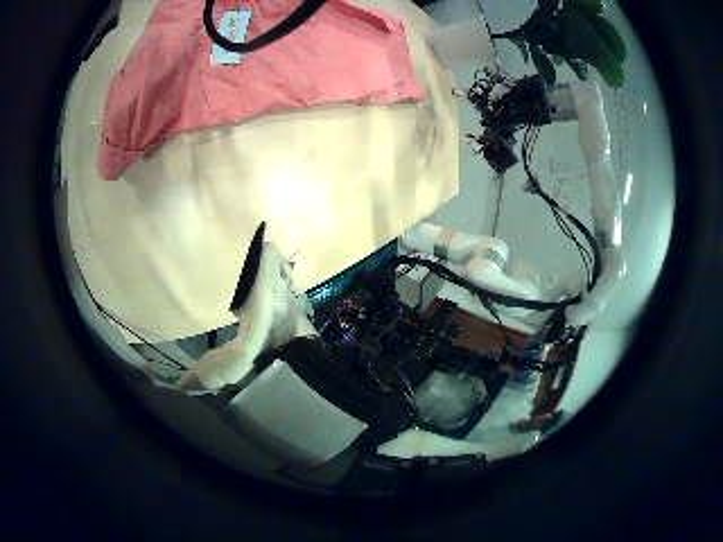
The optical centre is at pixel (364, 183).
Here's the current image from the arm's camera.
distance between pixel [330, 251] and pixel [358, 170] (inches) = 7
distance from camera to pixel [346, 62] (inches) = 10
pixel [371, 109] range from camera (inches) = 13
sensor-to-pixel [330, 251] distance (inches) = 13
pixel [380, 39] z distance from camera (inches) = 12
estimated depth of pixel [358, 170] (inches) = 13
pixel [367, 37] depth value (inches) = 11
